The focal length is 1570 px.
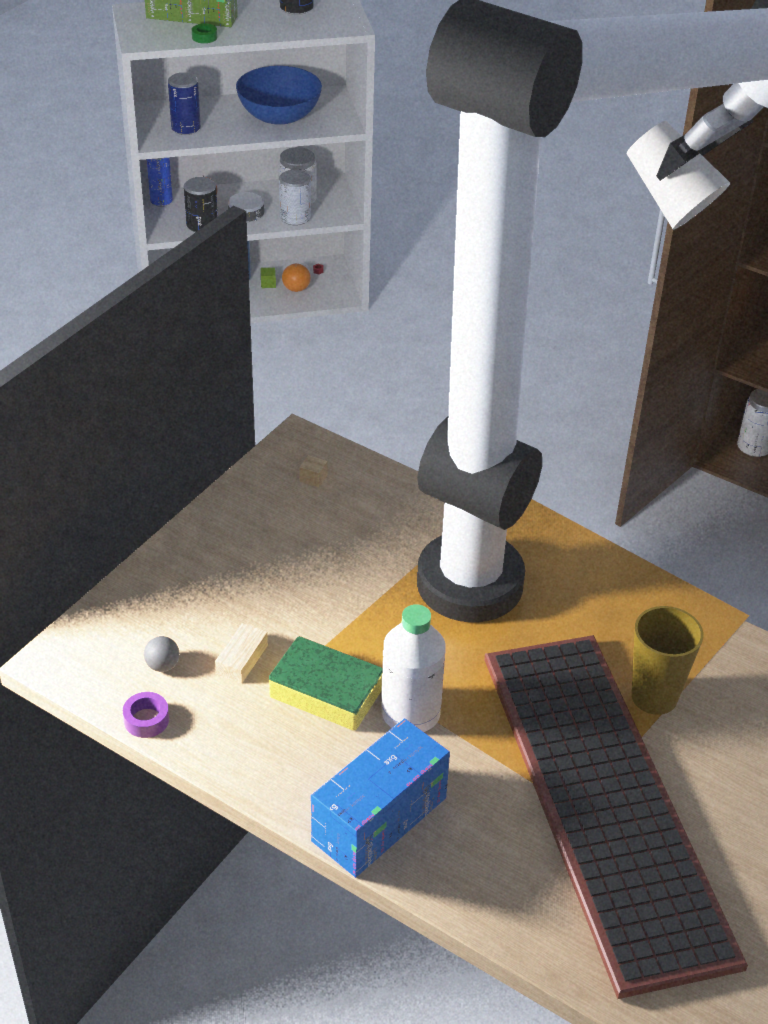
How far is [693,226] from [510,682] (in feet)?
4.631

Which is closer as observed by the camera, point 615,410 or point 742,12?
point 742,12

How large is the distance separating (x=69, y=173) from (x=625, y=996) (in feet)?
10.927

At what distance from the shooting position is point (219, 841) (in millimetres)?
2642

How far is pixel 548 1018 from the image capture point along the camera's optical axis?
2487mm

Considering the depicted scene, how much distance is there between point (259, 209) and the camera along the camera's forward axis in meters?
3.674

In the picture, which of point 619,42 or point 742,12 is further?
point 742,12

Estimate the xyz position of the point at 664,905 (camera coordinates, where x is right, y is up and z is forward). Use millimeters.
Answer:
(273, -383, 1528)

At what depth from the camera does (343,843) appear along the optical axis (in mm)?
1541

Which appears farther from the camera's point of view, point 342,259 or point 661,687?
point 342,259

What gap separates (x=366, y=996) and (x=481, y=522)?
42.79 inches

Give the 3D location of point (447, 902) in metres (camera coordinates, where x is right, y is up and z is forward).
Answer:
(0.062, -0.384, 1.544)

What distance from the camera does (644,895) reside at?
1.536 m

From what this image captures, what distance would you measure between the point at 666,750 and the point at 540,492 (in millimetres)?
1732

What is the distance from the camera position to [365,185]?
362.3 centimetres

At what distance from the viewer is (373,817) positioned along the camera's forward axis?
1.521 metres

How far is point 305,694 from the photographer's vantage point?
66.69 inches
